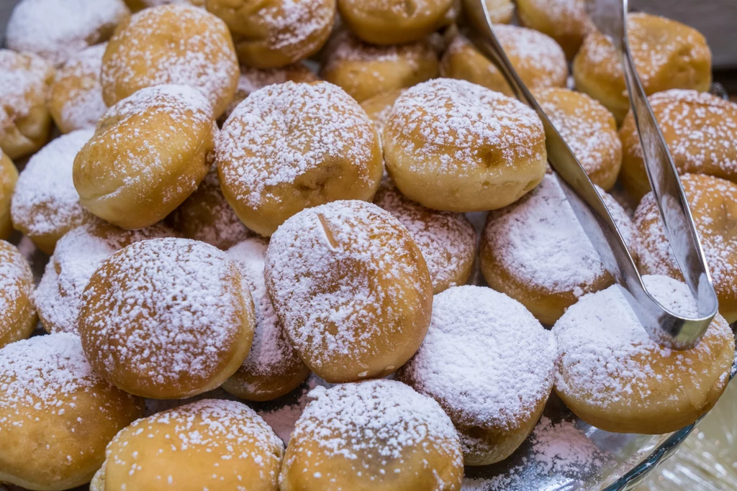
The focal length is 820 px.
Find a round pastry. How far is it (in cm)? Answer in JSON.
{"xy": [349, 289], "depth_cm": 29.7}
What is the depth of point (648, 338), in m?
0.309
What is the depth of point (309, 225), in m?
0.302
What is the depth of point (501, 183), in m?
0.338
